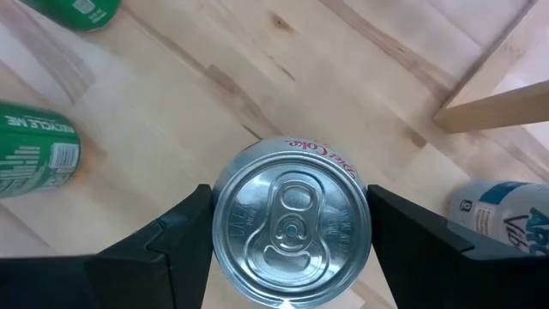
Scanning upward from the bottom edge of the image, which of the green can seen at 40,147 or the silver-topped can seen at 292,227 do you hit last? the green can
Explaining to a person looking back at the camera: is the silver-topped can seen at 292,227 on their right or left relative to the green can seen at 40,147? left
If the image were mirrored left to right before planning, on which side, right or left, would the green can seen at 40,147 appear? right
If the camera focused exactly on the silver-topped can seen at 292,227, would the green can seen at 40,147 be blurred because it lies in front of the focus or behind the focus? behind the focus
